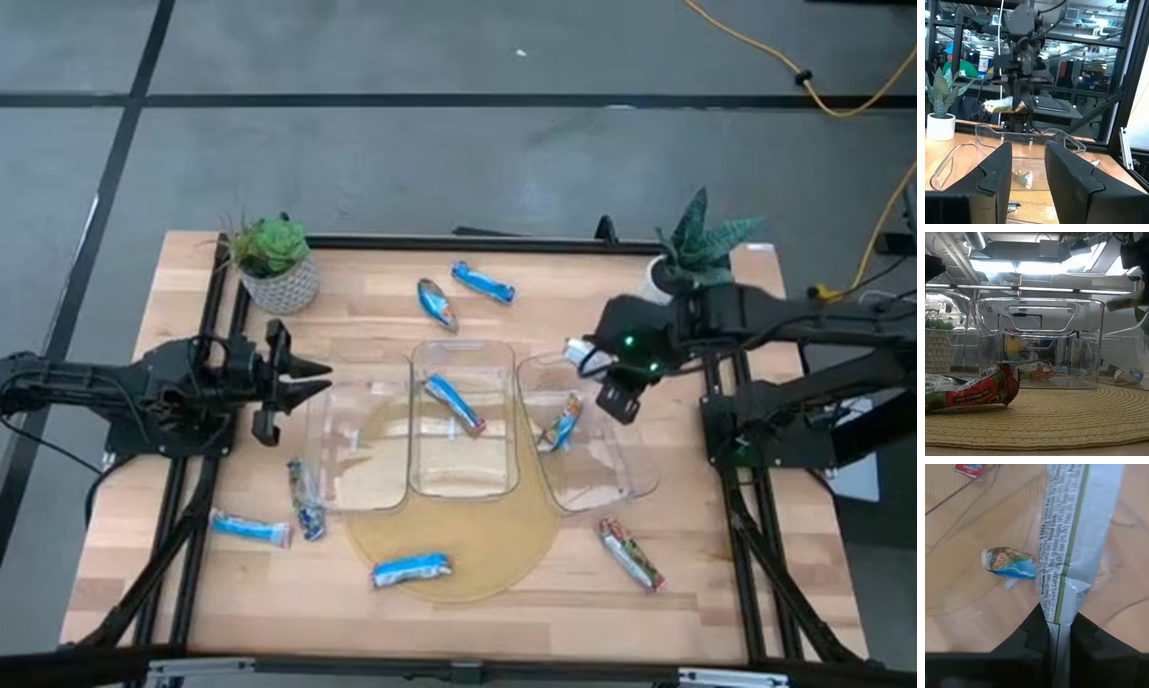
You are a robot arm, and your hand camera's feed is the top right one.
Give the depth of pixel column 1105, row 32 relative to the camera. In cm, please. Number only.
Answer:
369.5
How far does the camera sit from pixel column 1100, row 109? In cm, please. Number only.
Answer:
80.0
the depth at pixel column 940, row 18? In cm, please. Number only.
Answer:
311.3
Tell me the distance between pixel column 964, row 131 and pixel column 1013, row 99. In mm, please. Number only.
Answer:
359
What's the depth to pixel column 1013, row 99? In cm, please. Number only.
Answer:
50.3
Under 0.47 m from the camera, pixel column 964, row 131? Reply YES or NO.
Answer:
NO
